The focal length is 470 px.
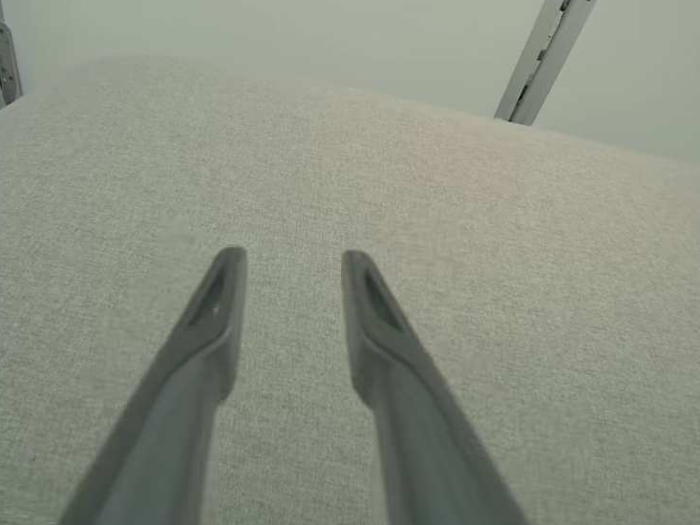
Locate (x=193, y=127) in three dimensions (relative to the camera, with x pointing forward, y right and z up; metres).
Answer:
(0.361, -0.126, 0.110)

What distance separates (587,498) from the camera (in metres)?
0.228

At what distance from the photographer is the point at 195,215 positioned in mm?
281

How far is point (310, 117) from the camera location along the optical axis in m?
0.416

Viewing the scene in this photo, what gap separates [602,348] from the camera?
283 mm

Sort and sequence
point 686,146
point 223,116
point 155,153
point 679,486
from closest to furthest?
point 679,486, point 155,153, point 223,116, point 686,146

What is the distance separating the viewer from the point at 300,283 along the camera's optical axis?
10.36 inches

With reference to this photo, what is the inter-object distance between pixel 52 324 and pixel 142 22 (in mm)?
786

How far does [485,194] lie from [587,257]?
3.24 inches

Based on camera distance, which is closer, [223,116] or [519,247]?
[519,247]

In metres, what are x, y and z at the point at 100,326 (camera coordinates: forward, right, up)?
(0.215, -0.122, -0.032)

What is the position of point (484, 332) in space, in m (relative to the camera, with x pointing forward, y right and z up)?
(0.271, 0.073, -0.038)

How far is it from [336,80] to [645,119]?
571mm

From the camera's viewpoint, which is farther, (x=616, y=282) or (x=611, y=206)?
(x=611, y=206)

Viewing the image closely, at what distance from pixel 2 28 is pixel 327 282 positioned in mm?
931

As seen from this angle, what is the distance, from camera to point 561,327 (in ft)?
0.944

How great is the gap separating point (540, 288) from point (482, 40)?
67.3 centimetres

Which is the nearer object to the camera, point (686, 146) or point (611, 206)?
point (611, 206)

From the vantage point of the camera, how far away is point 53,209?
0.260 meters

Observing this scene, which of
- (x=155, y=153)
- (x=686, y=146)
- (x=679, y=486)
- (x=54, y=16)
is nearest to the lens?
(x=679, y=486)

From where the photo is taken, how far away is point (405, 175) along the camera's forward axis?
1.211 feet

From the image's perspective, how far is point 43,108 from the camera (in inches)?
14.05

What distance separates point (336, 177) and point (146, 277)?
0.162 m
